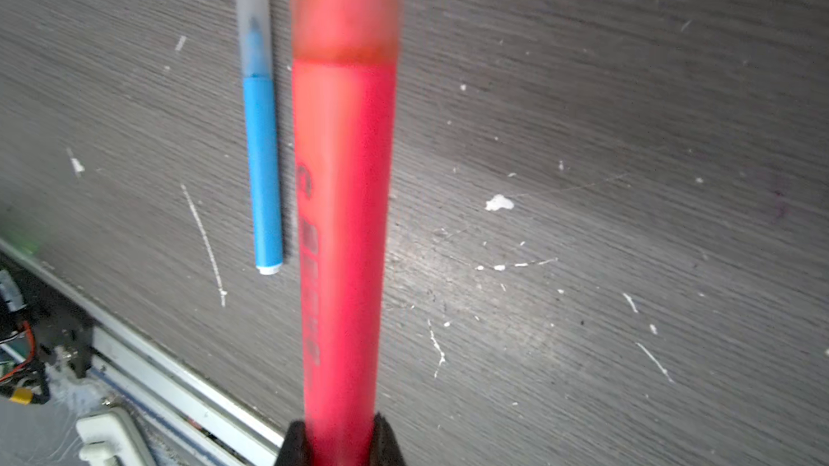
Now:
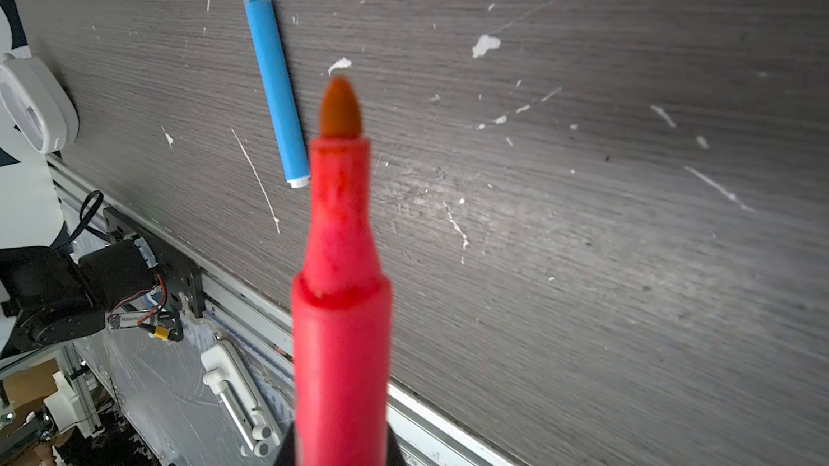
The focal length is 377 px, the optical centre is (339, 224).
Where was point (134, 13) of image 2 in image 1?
[54, 8]
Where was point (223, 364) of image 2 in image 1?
[113, 438]
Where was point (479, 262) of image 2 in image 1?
[451, 379]
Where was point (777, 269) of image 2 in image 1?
[682, 425]
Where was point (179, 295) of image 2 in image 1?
[56, 349]
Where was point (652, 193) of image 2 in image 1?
[610, 355]
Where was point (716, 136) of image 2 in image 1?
[662, 327]
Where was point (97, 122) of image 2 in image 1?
out of view
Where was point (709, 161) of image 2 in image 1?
[654, 343]
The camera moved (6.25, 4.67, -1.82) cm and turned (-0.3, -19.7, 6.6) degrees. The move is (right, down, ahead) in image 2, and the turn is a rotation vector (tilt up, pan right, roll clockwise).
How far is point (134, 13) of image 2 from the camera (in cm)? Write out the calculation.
Match in image 1: (54, 8)
Lens distortion: small, but non-square pixels can throw off triangulation
Estimated depth ≈ 30.4 cm
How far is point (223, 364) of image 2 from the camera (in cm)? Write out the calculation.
Match in image 1: (113, 438)
Lens distortion: small, but non-square pixels can throw off triangulation
Estimated depth ≈ 37.4 cm
